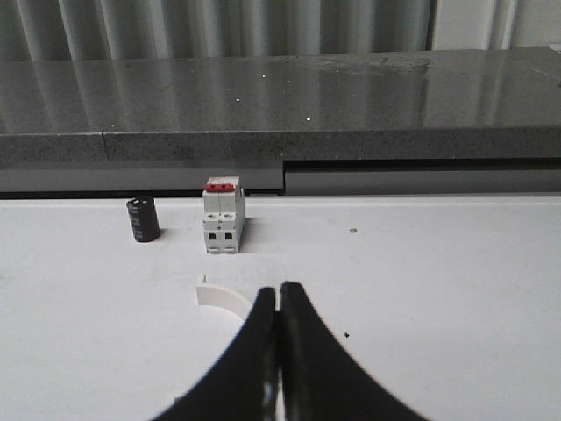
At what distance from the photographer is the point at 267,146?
1.810 feet

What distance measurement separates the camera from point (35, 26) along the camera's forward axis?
101.1 centimetres

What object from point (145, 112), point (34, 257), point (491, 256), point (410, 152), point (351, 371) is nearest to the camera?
point (351, 371)

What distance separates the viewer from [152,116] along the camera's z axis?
615 millimetres

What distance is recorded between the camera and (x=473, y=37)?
97.4 centimetres

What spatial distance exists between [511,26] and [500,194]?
57.1 centimetres

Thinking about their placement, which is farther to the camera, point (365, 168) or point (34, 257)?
point (365, 168)

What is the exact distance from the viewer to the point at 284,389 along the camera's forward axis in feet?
0.307

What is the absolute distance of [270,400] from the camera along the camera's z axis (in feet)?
0.214

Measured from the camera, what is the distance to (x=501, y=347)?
1.124ft

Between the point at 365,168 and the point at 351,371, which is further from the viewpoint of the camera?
the point at 365,168

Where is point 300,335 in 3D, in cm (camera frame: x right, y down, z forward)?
(0.5, 2.7, 8.7)

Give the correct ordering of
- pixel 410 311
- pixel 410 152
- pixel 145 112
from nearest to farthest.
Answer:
pixel 410 311, pixel 410 152, pixel 145 112

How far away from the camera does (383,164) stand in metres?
0.587

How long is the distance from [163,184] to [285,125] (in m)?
0.185

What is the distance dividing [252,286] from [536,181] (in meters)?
0.406

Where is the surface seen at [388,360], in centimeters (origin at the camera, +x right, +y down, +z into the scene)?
(8.6, 12.3, 33.6)

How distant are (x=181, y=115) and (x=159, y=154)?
8.1cm

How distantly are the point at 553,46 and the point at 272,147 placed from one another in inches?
31.17

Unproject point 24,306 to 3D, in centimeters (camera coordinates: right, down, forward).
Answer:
(-23.8, 10.0, 40.9)

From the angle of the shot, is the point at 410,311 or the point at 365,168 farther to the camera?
the point at 365,168

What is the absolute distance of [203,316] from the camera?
38.7 cm

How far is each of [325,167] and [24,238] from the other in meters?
0.385
